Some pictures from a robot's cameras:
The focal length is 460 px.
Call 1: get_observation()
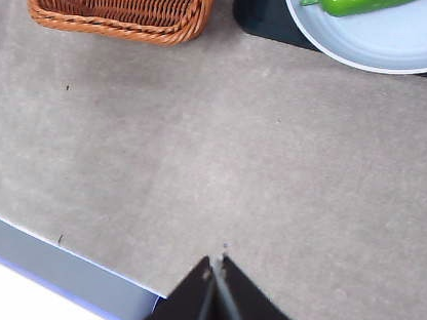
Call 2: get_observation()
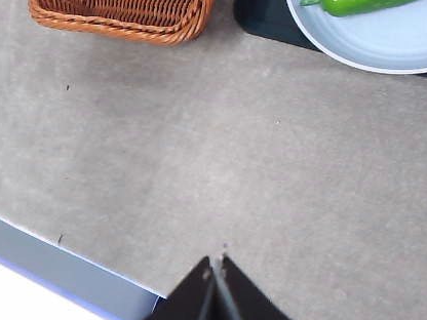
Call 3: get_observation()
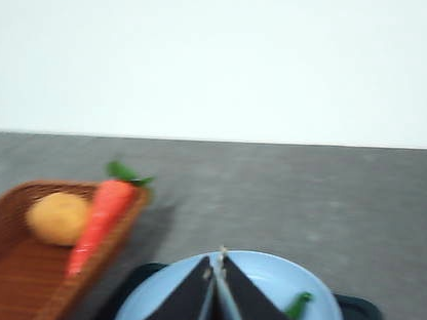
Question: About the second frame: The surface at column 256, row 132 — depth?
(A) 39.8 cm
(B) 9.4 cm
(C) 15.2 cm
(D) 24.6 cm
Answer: A

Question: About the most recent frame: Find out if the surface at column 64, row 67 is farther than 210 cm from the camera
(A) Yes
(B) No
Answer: B

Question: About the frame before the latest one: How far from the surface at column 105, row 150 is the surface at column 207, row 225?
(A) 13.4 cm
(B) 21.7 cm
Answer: A

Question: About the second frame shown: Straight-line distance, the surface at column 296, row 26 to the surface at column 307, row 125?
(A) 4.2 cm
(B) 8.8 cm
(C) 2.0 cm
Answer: B

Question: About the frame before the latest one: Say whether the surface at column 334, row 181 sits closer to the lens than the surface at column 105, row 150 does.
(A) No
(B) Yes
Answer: B

